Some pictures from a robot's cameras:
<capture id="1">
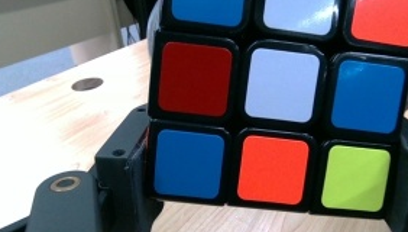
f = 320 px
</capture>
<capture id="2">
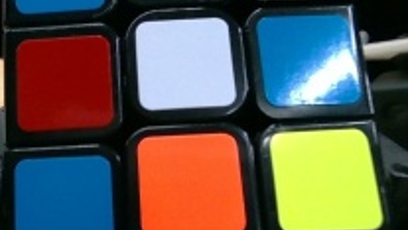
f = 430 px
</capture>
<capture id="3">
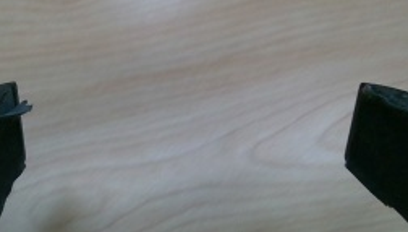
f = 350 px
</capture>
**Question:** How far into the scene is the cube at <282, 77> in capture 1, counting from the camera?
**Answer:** The distance from the camera to the cube at <282, 77> in capture 1 is 76 mm.

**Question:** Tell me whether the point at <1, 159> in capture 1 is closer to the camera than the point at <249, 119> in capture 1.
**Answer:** no

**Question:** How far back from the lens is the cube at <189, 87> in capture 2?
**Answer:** The range from the camera to the cube at <189, 87> in capture 2 is 77 mm.

